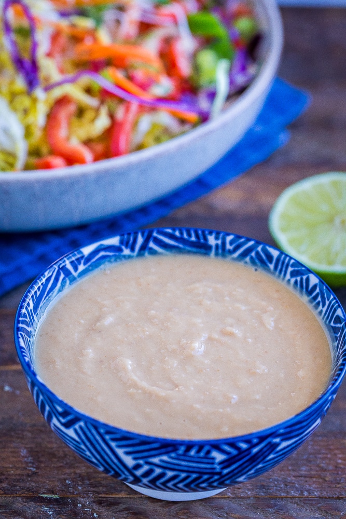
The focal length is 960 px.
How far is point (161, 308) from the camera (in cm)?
35.3
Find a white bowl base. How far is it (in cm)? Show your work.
Location: (175, 494)
Endpoints: (126, 483), (224, 489)
Size in the image = √((224 - 126)² + (489 - 483)²) = 98 px
True size ≈ 3.5 cm
Distance = focal length × true size / size in the image = 960 × 3.5 / 98 = 34.3 cm
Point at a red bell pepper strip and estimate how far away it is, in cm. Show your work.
Location: (62, 133)
Endpoints: (55, 103), (75, 163)
Size in the image = √((75 - 55)² + (163 - 103)²) = 63 px
True size ≈ 3.1 cm
Distance = focal length × true size / size in the image = 960 × 3.1 / 63 = 47.2 cm
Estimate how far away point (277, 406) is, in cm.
31.9
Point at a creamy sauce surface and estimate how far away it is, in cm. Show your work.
Location: (184, 348)
Endpoints: (37, 340), (329, 356)
Size in the image = √((329 - 37)² + (356 - 340)²) = 292 px
True size ≈ 10.2 cm
Distance = focal length × true size / size in the image = 960 × 10.2 / 292 = 33.5 cm
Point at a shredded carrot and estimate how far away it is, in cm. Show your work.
Location: (146, 95)
Endpoints: (106, 69), (196, 121)
Size in the image = √((196 - 106)² + (121 - 69)²) = 104 px
True size ≈ 5.3 cm
Distance = focal length × true size / size in the image = 960 × 5.3 / 104 = 48.9 cm
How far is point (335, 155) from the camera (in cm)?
53.2
